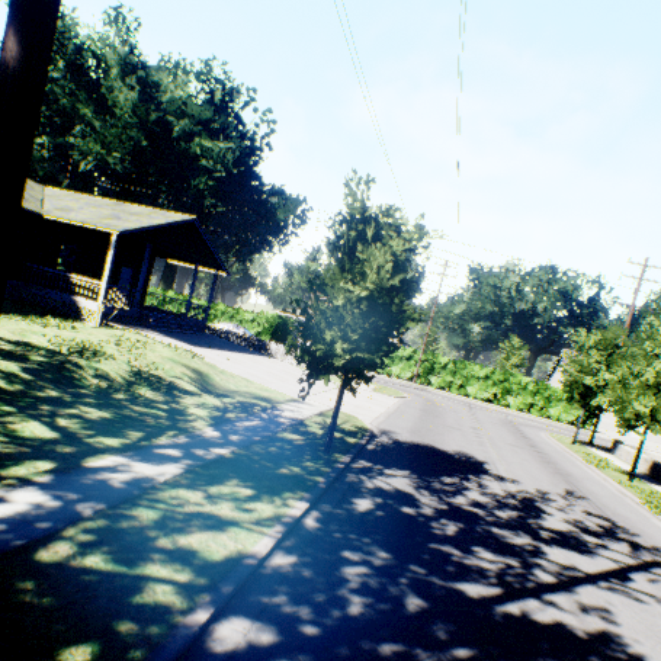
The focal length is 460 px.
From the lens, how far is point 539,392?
43.7 metres

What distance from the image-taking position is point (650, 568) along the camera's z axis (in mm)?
9309

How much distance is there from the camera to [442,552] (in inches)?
293

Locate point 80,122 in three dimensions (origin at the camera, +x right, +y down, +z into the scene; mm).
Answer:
(-34326, -28204, 64087)

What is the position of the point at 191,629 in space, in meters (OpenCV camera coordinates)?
(-1.27, 2.73, 3.99)

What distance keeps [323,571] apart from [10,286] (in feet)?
75.6

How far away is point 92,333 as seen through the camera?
1668 centimetres

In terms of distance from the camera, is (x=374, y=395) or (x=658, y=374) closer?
(x=658, y=374)

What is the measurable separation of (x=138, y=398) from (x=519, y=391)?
39.8m

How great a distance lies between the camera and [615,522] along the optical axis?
12.3 metres

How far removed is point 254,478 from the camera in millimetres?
8252

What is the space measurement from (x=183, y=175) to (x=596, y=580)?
70.7 m

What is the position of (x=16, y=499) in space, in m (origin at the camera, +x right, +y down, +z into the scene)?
(-3.88, 2.09, 5.40)

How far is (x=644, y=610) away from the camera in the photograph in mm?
7254

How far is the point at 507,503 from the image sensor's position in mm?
11426

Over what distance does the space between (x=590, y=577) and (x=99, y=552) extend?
7980 mm

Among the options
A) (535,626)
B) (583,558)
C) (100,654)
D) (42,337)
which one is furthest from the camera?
(42,337)

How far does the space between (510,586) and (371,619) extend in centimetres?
292

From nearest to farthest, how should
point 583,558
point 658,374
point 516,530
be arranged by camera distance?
point 583,558 < point 516,530 < point 658,374

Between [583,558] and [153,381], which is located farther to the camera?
[153,381]

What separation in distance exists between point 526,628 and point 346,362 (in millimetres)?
6127

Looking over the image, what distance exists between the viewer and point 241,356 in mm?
25571

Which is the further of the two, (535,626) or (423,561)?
(423,561)
